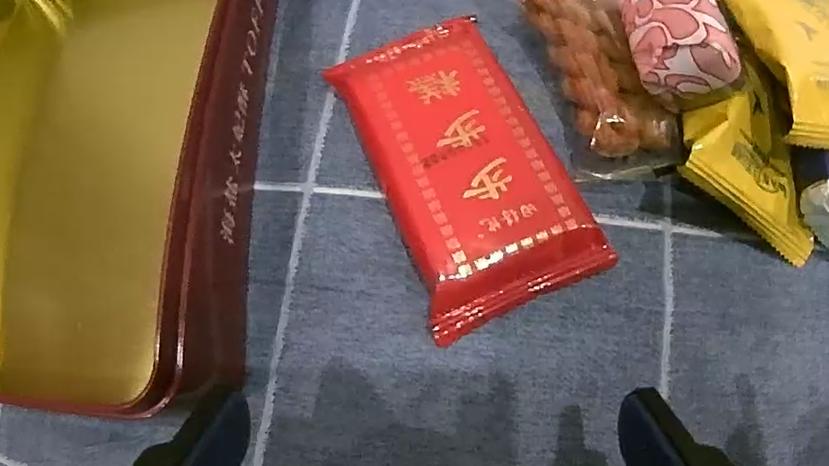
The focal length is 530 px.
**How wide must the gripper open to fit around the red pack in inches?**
2 inches

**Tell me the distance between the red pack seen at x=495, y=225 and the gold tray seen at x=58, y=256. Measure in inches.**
7 inches

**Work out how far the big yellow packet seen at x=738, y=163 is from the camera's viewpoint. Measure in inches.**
6 inches

